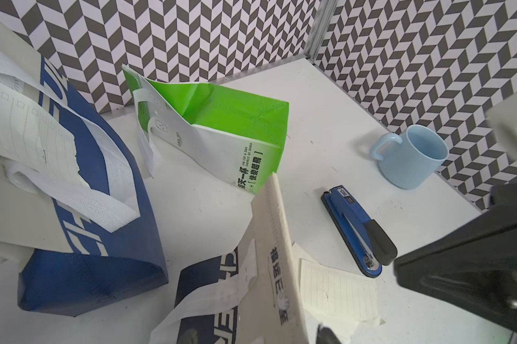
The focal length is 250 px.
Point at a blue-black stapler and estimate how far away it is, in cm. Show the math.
Pixel: (373, 251)
Opposite edges: (343, 238), (373, 220)
Size in pixels = sqrt((373 - 343)**2 + (238 - 220)**2) = 35 px
Actual size ~ 5.6 cm
Distance = focal length * actual size / size in pixels = 250 * 5.6 / 35 = 40.0 cm
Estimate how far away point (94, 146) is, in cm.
26.5
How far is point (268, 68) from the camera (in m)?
0.701
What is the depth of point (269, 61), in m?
0.694
